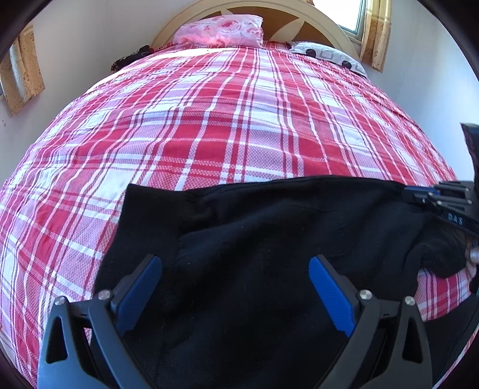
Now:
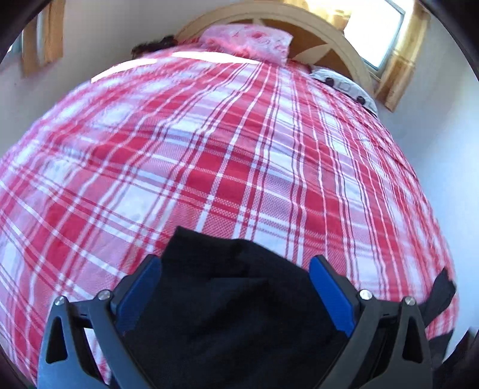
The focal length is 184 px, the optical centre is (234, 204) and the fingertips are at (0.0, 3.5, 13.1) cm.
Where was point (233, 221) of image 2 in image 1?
[216, 179]
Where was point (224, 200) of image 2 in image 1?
[204, 161]
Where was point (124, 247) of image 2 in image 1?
[101, 225]
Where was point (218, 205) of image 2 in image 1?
[198, 166]
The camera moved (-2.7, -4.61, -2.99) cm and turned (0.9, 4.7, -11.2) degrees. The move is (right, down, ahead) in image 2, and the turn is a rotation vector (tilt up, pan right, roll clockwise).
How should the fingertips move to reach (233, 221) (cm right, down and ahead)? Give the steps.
In image 1: (216, 179)
Lens distortion: small
With the camera's turn undone = (216, 179) rotated by (-0.9, -4.7, 11.2) degrees = (206, 177)
Shift in y = 177 - 221 = -44 px
Pixels from centre = 177 - 204 = -27 px
Depth = (focal length × move down - pixels from centre × move ahead) / shift = (184 × (-4.61) - (-27) × (-2.99)) / (-44) = (-848.24 - 80.73) / (-44) = -928.97 / (-44) = 21.1 cm
Right of the camera = (x - centre x) × depth / focal length = (233 - 234) × 21.1 / 184 = -0.1 cm
Down from the camera = (y - centre y) × depth / focal length = (221 - 204) × 21.1 / 184 = 1.9 cm
From the fingertips = (right, down, depth) - fingertips = (-0.1, 1.9, 21.1) - (0.0, 3.5, 13.1) = (-0.1, -1.6, 8.0) cm
Between the fingers? no
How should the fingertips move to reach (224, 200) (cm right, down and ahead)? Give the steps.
In image 1: (204, 161)
Lens distortion: small
With the camera's turn undone = (204, 161) rotated by (-0.9, -4.7, 11.2) degrees = (197, 157)
Shift in y = 157 - 200 = -43 px
Pixels from centre = 157 - 204 = -47 px
Depth = (focal length × move down - pixels from centre × move ahead) / shift = (184 × (-4.61) - (-47) × (-2.99)) / (-43) = (-848.24 - 140.53) / (-43) = -988.77 / (-43) = 23.0 cm
Right of the camera = (x - centre x) × depth / focal length = (224 - 234) × 23.0 / 184 = -1.2 cm
Down from the camera = (y - centre y) × depth / focal length = (200 - 204) × 23.0 / 184 = -0.5 cm
From the fingertips = (right, down, depth) - fingertips = (-1.2, -0.5, 23.0) - (0.0, 3.5, 13.1) = (-1.2, -4.0, 9.9) cm
Between the fingers? no
